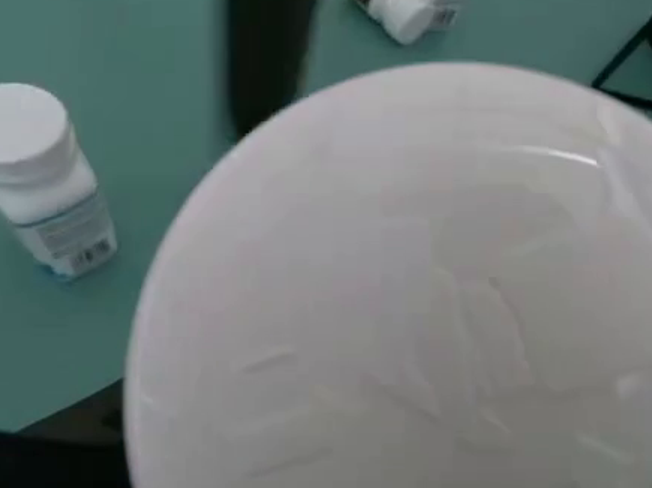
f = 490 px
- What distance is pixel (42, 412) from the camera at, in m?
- Looks like 0.208m.
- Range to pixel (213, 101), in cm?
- 30.9cm.
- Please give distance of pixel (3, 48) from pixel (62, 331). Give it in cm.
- Looks like 18.7cm.
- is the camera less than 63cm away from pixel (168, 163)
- Yes
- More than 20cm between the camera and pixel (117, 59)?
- Yes
